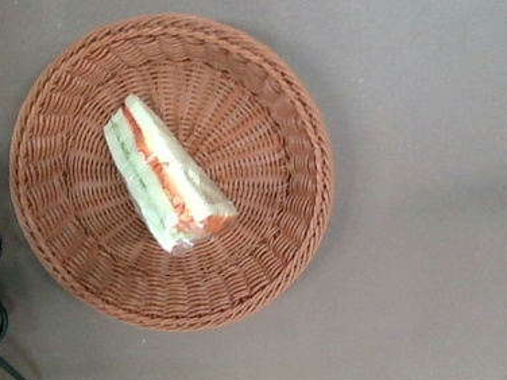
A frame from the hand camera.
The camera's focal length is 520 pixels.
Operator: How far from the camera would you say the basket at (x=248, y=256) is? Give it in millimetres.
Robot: 534
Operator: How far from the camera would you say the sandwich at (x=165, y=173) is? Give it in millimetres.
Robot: 430
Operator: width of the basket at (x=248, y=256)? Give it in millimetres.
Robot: 289
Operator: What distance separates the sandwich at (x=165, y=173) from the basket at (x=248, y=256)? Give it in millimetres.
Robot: 147
